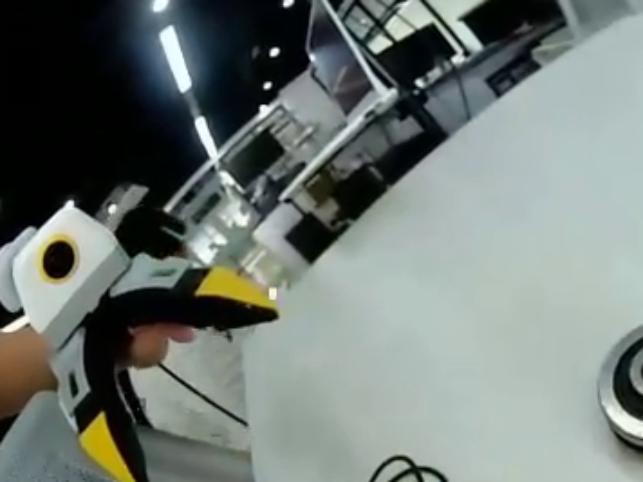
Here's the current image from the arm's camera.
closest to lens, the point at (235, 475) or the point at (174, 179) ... the point at (235, 475)
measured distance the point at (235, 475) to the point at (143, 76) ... 131 in
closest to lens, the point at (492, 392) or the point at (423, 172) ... the point at (492, 392)
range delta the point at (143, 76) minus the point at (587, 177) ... 101 in
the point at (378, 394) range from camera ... 8 in
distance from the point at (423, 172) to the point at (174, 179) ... 182 in
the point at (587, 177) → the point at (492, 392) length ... 6 in
